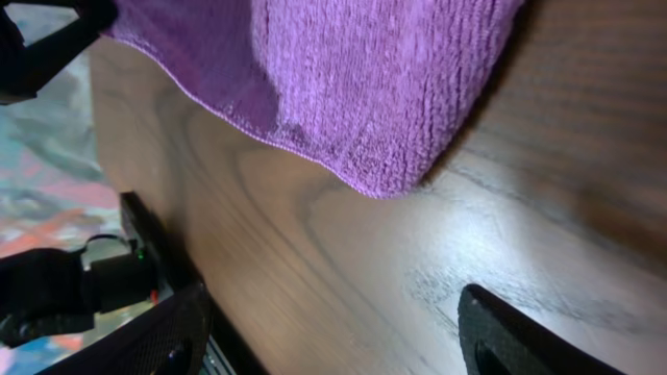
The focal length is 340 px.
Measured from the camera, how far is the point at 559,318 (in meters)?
0.114

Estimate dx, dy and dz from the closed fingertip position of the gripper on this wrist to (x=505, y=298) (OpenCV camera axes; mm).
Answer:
(66, 8, 32)

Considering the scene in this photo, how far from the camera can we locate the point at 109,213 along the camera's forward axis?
1149 millimetres

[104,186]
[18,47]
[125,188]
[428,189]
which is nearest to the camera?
[428,189]

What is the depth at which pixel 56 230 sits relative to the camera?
3.507ft

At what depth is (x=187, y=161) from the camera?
0.358m

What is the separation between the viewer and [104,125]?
2.227 feet

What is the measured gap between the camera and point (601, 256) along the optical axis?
0.103 metres

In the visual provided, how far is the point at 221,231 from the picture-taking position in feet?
1.028

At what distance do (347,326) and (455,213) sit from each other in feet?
0.333

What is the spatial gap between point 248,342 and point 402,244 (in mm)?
209

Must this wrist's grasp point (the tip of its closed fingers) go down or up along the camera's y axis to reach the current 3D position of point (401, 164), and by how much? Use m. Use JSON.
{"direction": "up", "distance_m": 0.044}

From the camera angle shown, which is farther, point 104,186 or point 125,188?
point 104,186

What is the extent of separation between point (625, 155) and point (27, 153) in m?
1.274

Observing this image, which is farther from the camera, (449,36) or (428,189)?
(428,189)

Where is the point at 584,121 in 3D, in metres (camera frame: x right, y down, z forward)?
(0.078, -0.020, 0.103)

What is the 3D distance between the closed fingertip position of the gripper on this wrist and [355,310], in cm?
10.3

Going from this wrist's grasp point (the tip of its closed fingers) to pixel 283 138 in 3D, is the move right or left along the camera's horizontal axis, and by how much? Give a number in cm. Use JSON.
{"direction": "left", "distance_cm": 2.8}

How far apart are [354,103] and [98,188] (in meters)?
1.206

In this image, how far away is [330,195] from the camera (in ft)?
0.636

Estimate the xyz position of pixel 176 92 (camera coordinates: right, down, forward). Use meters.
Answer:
(-0.163, -0.099, 0.357)

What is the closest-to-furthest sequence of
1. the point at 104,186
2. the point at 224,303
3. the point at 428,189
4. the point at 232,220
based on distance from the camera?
the point at 428,189, the point at 232,220, the point at 224,303, the point at 104,186

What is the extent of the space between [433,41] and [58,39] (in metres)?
0.207

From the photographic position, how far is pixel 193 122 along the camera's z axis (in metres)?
0.332

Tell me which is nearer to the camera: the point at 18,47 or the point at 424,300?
the point at 424,300

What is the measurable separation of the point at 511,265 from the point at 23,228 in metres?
1.334

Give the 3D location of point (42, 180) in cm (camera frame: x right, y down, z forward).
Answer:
(-85.5, -1.5, 99.4)
